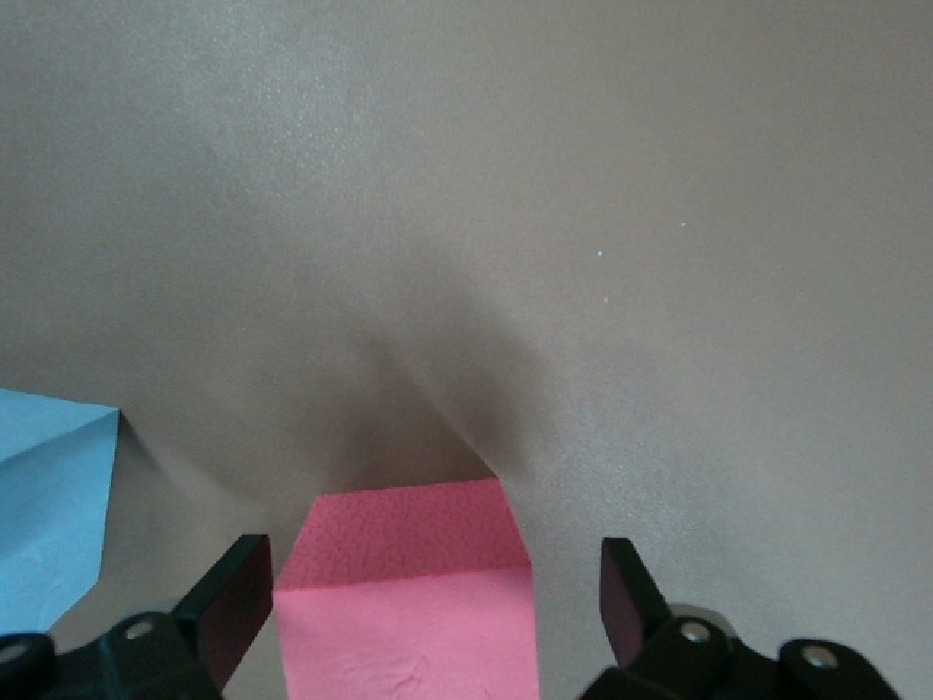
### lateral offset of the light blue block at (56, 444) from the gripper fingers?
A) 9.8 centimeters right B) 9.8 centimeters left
B

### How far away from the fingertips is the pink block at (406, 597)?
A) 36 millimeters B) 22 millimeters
A

